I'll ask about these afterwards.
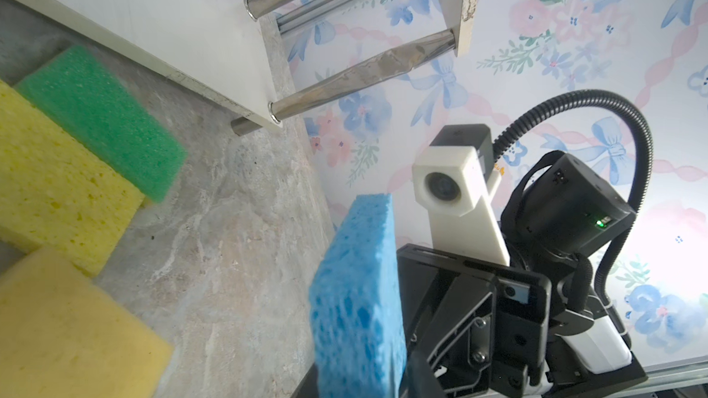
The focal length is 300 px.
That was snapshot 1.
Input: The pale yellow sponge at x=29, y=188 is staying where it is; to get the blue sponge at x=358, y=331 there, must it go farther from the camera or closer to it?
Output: Farther.
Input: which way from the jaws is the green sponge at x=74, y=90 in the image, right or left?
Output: Left.
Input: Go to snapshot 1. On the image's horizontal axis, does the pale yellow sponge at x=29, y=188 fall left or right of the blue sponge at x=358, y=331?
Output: Left.
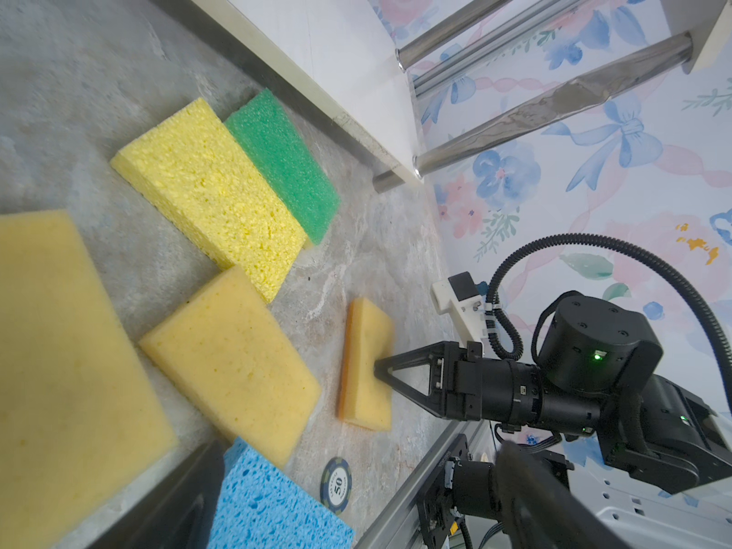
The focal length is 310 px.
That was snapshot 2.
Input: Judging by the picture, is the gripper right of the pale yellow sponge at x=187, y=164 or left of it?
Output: Right.
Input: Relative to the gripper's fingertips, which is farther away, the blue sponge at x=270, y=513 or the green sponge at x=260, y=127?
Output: The green sponge.
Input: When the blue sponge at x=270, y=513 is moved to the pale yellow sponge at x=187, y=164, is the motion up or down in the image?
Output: Up.
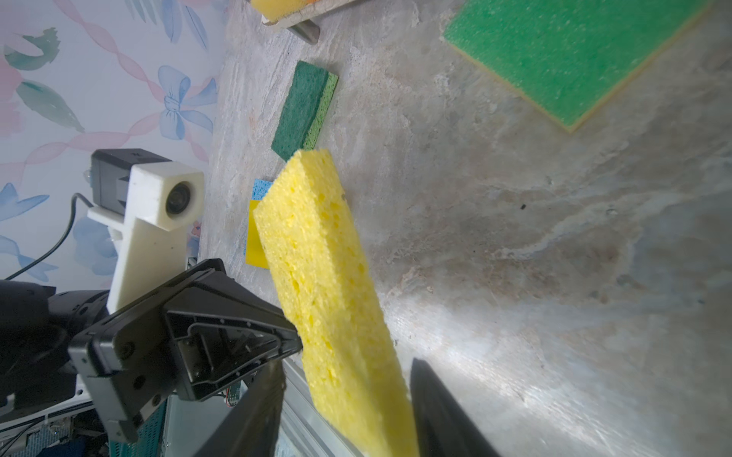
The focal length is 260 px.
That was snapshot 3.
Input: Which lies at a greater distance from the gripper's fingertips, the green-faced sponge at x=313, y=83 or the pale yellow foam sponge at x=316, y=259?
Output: The green-faced sponge.
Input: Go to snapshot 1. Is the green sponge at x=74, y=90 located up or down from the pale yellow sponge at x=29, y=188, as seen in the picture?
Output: Up.
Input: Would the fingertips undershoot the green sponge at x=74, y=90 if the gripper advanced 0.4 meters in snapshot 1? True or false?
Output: False.
